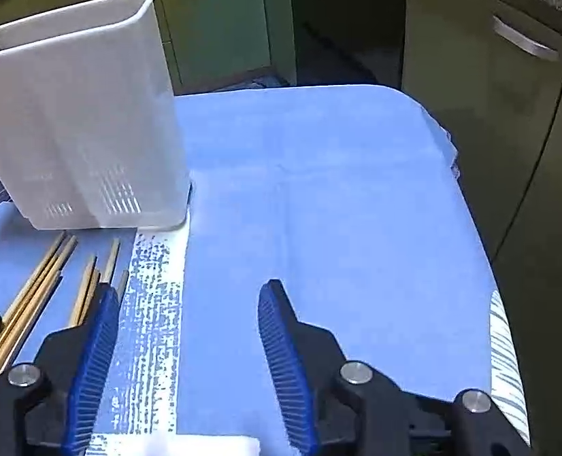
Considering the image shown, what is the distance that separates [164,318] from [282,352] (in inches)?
6.46

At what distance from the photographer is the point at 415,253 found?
27.7 centimetres

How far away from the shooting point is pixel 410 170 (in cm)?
33.2

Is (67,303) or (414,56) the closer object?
(67,303)

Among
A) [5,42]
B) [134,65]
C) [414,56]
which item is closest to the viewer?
[134,65]

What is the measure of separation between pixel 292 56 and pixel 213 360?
56.88 inches

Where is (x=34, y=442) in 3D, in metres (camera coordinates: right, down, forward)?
(-0.039, 0.038, 0.056)

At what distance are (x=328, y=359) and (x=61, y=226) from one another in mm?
273

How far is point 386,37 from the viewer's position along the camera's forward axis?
0.878m

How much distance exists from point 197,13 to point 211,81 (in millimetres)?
331

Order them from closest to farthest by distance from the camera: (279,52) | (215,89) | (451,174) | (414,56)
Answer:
(451,174) → (414,56) → (279,52) → (215,89)

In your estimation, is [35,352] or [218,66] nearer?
[35,352]

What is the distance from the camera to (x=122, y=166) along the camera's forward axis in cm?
25.1

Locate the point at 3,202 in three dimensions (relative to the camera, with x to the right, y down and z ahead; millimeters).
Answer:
(-254, -20, 327)

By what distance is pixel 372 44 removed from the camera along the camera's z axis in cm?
94.8

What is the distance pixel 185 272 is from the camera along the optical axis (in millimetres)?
273

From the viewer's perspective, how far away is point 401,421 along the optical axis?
74mm

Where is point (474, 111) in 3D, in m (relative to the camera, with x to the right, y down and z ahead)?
(0.371, -0.203, 0.703)

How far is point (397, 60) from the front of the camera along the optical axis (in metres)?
0.882

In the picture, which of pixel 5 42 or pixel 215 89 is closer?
pixel 5 42

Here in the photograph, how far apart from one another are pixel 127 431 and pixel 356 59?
1065 millimetres

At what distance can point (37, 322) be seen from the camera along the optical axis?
0.802ft

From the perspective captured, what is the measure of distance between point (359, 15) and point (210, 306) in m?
0.927
